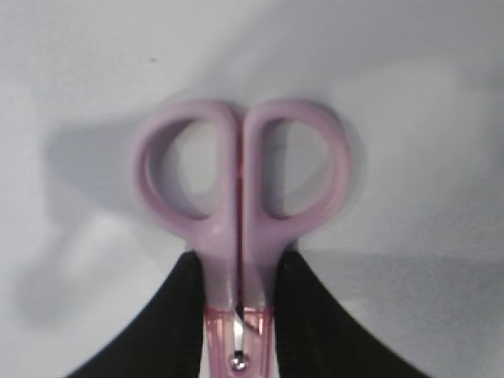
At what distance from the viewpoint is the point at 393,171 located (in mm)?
108

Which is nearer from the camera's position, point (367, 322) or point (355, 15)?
point (355, 15)

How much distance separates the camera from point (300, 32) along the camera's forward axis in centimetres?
9.7

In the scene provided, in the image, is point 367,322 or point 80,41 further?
point 367,322

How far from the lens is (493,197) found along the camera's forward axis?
110 millimetres

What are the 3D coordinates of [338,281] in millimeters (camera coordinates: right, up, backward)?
(22, -24, -118)

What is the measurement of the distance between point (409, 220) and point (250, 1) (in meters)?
0.064

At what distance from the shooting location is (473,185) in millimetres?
109

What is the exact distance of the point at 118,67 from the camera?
0.101 metres

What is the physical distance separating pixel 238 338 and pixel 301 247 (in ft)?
0.099

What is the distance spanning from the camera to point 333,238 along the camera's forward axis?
11.3 cm

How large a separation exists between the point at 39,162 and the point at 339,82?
0.244 feet

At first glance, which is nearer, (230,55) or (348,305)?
(230,55)

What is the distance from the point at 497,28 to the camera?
0.097m

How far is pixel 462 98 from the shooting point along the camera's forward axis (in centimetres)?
10.2

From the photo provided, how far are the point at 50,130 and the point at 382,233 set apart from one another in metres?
0.085

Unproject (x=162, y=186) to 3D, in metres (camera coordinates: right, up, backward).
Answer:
(-0.022, 0.001, -0.109)
